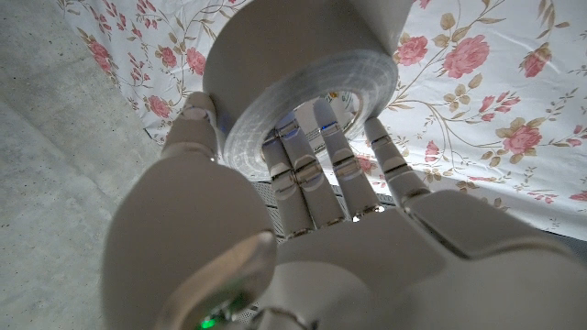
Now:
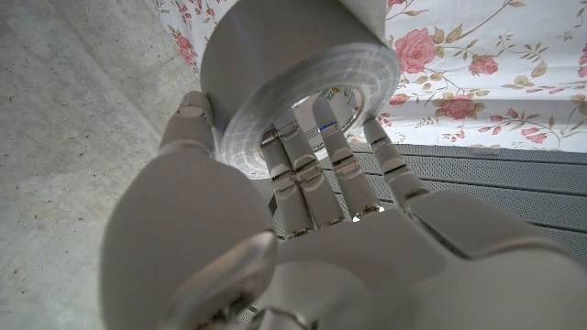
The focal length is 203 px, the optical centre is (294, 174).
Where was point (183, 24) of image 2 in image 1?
[100, 32]
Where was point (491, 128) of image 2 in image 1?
[381, 183]
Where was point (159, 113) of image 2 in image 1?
[58, 123]
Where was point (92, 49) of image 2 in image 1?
out of view
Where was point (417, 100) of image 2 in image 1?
hidden
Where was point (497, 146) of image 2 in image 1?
[385, 194]
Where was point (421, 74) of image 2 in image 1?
hidden
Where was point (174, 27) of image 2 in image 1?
[87, 31]
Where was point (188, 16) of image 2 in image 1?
[107, 28]
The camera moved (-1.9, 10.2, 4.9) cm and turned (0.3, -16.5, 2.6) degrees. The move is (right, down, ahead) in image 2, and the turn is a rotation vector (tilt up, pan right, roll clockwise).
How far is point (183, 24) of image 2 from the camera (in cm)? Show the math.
Match in image 1: (100, 32)
Lens distortion: small, but non-square pixels can throw off triangulation
Depth ≈ 64.0 cm
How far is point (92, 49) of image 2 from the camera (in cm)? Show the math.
Match in image 1: out of view, so can't triangulate
Depth ≈ 62.6 cm
